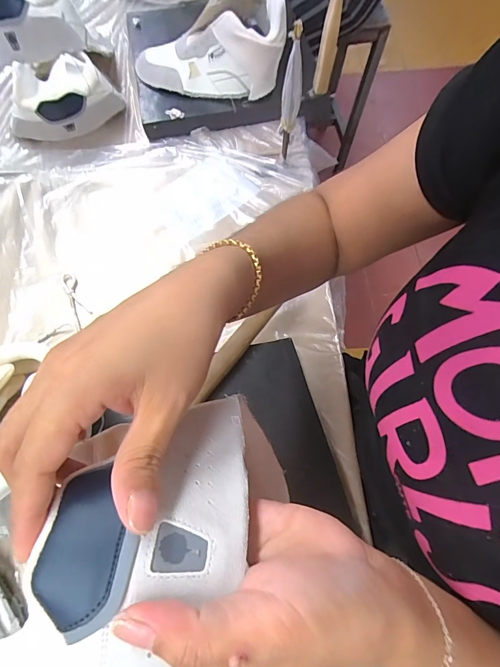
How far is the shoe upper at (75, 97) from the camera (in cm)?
57.5
